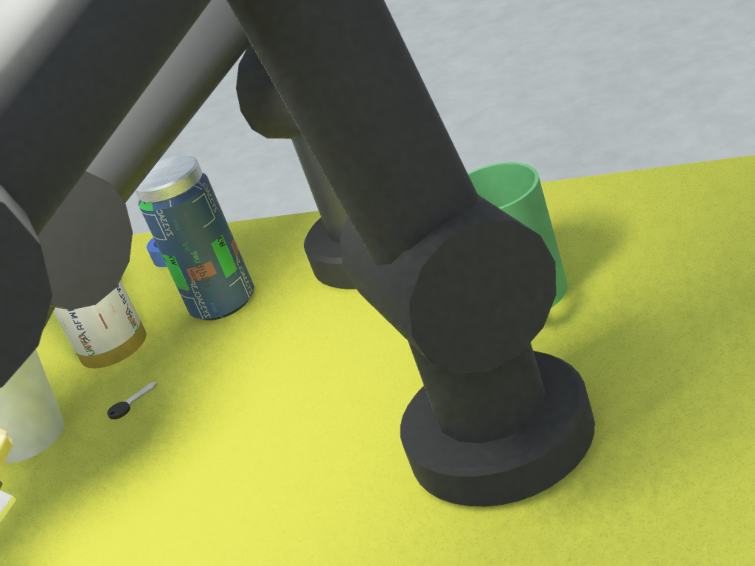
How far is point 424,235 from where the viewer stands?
70.9cm

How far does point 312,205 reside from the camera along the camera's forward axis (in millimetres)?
2706

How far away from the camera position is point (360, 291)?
0.799 meters

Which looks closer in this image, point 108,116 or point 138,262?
point 108,116

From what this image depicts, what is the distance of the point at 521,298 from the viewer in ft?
2.402

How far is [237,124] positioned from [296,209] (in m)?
0.646

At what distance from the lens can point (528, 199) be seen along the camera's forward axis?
0.917m

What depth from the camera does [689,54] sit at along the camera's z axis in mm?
2765

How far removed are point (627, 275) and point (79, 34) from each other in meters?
0.568

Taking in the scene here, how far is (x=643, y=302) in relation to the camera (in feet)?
3.057

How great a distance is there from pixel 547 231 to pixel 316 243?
0.817 feet

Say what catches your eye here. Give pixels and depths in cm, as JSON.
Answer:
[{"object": "jar", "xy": [195, 238], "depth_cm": 106.3}]

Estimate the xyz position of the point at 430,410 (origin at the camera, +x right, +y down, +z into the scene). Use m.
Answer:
(0.038, 0.090, 0.840)

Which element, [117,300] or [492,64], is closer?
[117,300]

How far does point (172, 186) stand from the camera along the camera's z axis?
1.040 meters

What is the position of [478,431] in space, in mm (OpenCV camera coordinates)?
(67, 98, 789)

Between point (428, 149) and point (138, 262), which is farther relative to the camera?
point (138, 262)

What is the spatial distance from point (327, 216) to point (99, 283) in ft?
1.018
